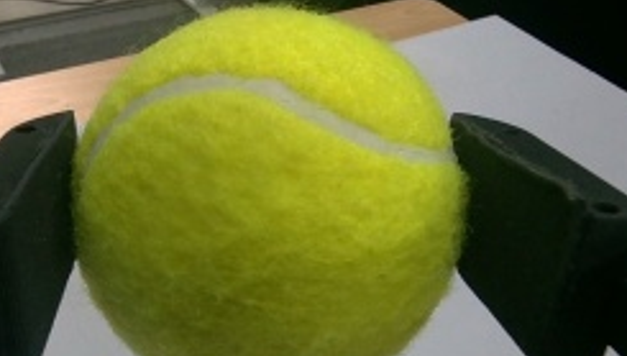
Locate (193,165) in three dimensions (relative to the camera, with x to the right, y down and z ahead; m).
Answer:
(-0.018, -0.002, 0.080)

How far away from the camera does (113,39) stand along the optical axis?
1804mm

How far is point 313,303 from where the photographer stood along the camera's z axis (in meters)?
0.084

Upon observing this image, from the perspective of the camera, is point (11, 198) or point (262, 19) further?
point (262, 19)

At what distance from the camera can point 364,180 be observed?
3.31 inches

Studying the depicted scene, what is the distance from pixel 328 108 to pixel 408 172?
0.052 feet

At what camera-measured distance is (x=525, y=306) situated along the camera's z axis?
0.299 ft

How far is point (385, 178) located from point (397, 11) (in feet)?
2.162

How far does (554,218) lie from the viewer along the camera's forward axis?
0.281 ft

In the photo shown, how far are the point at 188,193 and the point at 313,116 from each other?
0.022 metres

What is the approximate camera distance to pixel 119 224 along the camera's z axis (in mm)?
85

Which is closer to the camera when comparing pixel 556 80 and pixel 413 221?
pixel 413 221

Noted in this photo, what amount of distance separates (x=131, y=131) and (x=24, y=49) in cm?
182.7

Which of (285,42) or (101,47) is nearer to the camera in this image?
(285,42)

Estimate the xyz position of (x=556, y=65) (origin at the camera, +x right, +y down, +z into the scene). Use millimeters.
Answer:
(253, -119, 641)

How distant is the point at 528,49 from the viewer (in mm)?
654

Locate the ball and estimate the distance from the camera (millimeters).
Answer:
(269, 201), 80 millimeters

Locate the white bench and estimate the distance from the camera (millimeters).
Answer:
(502, 96), 559 millimeters

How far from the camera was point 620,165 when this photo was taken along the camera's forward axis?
51.7cm
